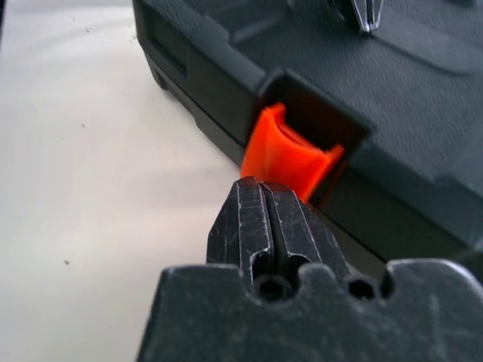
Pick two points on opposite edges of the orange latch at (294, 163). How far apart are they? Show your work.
Real size ≈ 3.0 cm
Opposite edges: (252, 133), (320, 181)
Size in the image = √((320 - 252)² + (181 - 133)²) = 83 px
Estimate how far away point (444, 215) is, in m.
0.07
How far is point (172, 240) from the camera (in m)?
0.13
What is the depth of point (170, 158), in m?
0.16
